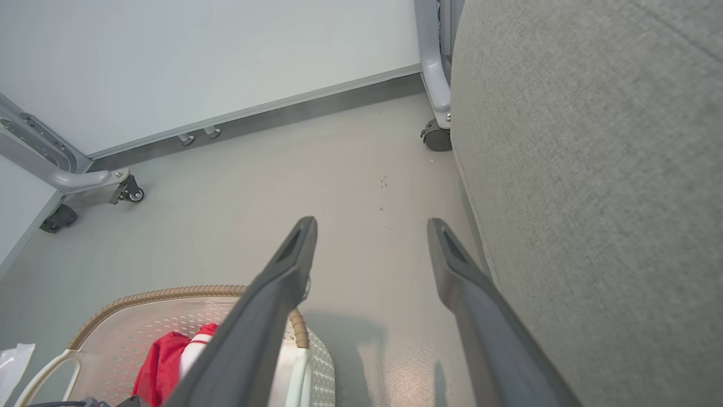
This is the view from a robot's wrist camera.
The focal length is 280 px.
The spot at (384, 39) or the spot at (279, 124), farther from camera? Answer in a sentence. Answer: The spot at (279, 124) is more distant.
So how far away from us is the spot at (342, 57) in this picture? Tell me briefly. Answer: Looks like 576 mm.
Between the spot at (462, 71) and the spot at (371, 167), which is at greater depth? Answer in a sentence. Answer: The spot at (371, 167) is the more distant one.
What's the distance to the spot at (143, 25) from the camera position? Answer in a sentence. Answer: It's roughly 511 mm from the lens.
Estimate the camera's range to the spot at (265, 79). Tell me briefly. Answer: Depth: 608 mm.
